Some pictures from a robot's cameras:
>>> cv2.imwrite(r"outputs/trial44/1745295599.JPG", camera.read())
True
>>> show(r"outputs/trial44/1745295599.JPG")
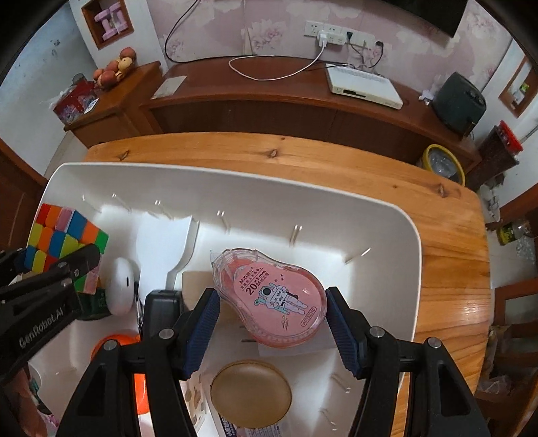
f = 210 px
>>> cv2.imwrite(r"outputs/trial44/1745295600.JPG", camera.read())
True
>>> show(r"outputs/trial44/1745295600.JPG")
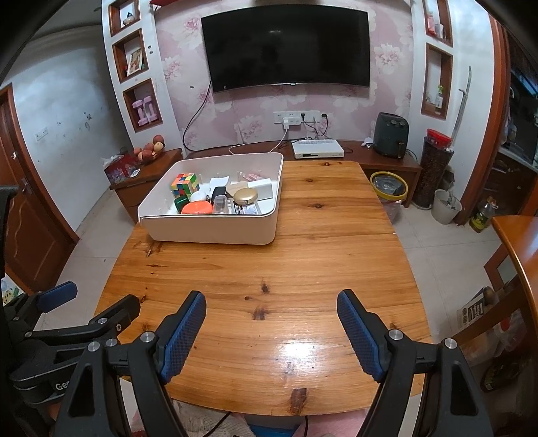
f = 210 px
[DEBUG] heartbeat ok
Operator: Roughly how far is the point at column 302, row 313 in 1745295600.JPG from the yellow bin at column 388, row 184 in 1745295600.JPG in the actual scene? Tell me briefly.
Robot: 117.9 centimeters or so.
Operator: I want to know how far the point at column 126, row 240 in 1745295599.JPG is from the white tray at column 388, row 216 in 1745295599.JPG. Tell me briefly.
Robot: Just about 22.9 centimeters.
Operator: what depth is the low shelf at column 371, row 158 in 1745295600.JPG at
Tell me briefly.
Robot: 124.5 centimeters from the camera.
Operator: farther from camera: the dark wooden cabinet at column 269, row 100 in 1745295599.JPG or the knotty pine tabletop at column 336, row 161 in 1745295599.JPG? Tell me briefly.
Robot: The dark wooden cabinet, by depth.
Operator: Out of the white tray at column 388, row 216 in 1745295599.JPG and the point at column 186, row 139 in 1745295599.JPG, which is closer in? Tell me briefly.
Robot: The white tray at column 388, row 216 in 1745295599.JPG is closer to the camera.
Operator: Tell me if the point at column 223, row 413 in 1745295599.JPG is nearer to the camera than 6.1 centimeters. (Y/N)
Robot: N
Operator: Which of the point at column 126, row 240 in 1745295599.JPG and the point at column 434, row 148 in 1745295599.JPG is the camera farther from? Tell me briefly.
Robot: That would be the point at column 434, row 148 in 1745295599.JPG.
